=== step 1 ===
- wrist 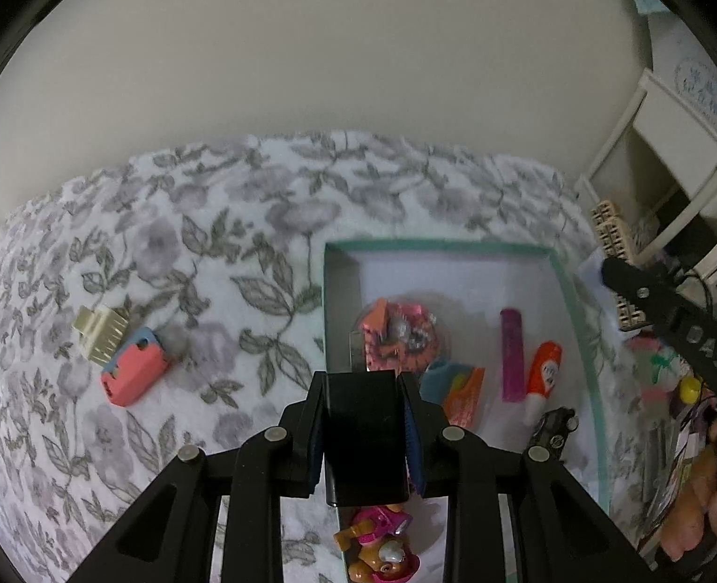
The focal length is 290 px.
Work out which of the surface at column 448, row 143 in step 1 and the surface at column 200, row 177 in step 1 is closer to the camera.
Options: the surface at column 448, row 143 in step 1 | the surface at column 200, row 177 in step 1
the surface at column 200, row 177 in step 1

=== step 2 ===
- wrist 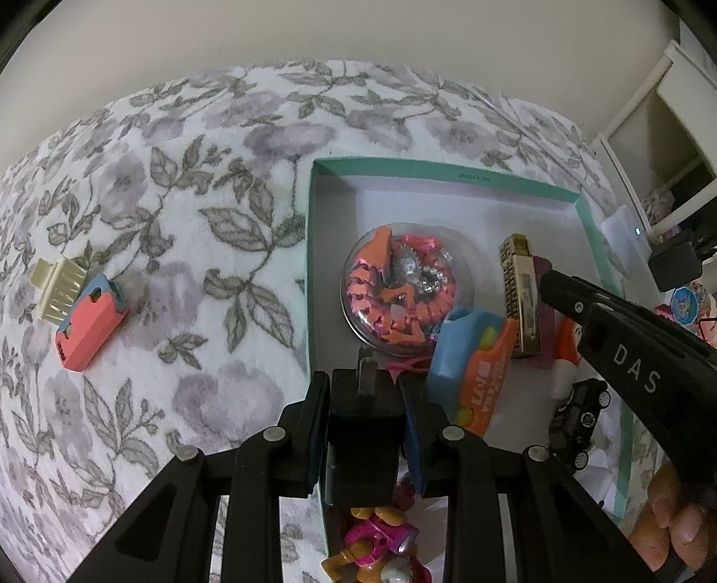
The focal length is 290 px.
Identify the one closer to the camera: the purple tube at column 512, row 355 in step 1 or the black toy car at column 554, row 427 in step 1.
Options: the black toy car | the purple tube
the black toy car

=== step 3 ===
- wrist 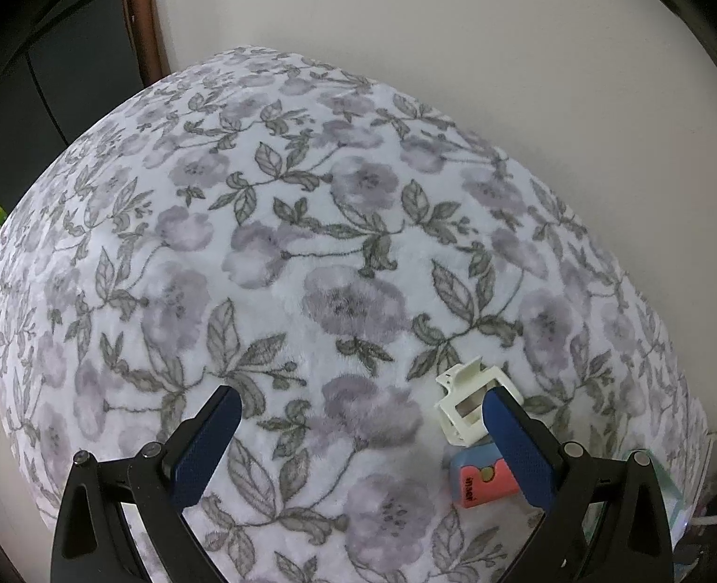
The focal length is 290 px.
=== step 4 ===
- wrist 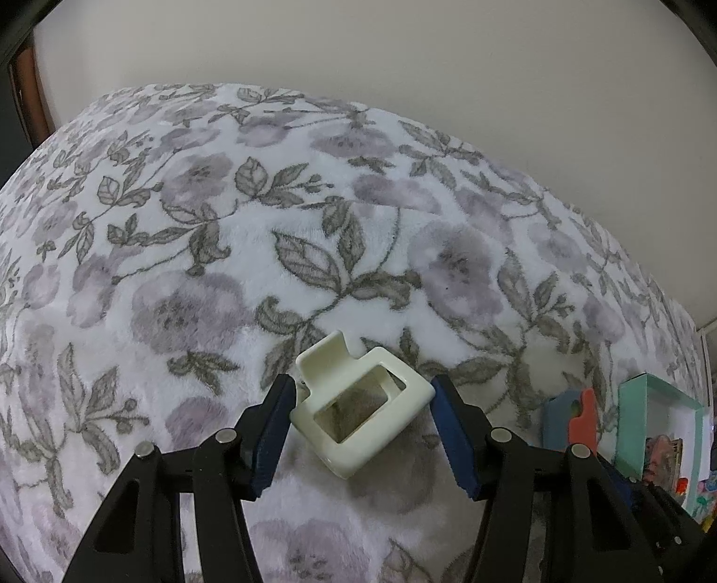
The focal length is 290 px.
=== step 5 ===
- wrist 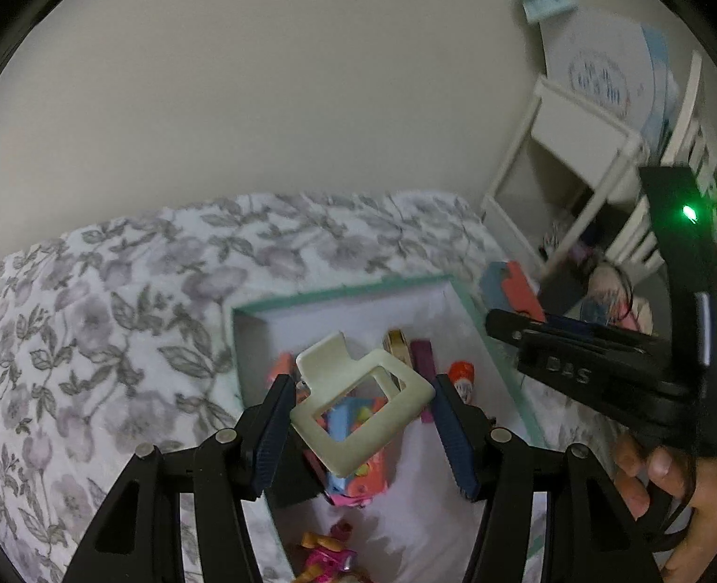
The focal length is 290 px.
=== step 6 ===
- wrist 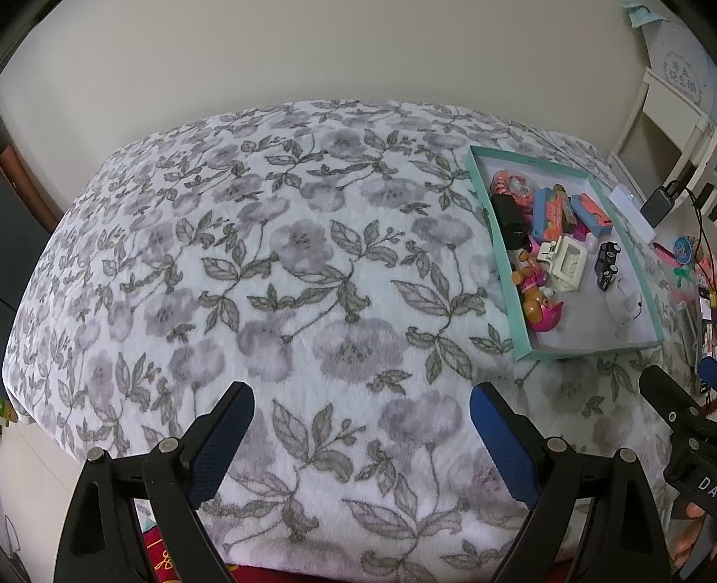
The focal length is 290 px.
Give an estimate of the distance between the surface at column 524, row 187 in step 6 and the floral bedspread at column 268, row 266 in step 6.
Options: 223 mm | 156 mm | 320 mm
320 mm

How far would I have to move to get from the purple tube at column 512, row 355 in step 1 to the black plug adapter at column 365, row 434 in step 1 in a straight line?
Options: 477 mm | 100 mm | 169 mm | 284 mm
169 mm

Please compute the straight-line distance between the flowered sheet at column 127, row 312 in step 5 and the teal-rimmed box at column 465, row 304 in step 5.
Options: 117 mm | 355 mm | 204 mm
355 mm

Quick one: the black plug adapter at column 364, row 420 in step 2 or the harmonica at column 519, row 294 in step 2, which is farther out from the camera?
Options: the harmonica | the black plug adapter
the harmonica

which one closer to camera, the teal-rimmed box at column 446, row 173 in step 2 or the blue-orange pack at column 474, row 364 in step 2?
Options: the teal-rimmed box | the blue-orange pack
the blue-orange pack

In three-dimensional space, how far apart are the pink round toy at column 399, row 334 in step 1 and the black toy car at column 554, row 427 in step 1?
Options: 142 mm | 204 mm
142 mm

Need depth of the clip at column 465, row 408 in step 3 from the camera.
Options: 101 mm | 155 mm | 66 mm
155 mm

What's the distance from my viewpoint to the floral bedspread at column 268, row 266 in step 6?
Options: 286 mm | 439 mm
286 mm

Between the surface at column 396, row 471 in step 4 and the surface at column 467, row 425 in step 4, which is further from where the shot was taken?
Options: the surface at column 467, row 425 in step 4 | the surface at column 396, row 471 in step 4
the surface at column 396, row 471 in step 4

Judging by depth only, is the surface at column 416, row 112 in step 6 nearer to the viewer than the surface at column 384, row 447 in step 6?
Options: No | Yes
No

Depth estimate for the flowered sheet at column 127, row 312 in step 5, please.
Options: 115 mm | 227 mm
227 mm

